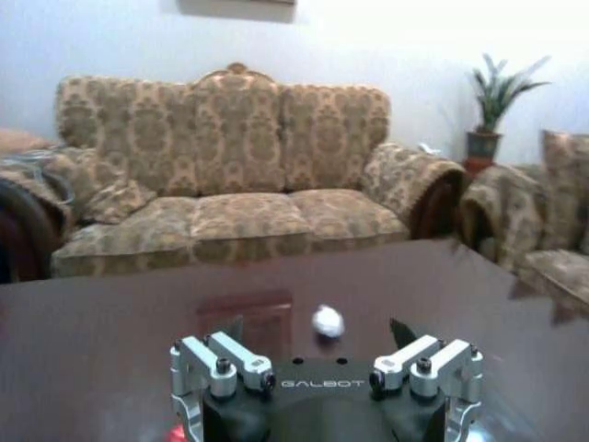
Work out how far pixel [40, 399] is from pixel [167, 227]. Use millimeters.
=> 867 mm
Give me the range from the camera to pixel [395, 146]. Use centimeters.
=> 187.2 cm
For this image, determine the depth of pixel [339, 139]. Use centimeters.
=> 194.6 cm
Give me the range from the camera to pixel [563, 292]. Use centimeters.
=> 109.1 cm
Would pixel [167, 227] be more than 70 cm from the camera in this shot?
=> yes
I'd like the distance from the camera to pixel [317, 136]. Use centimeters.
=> 191.5 cm
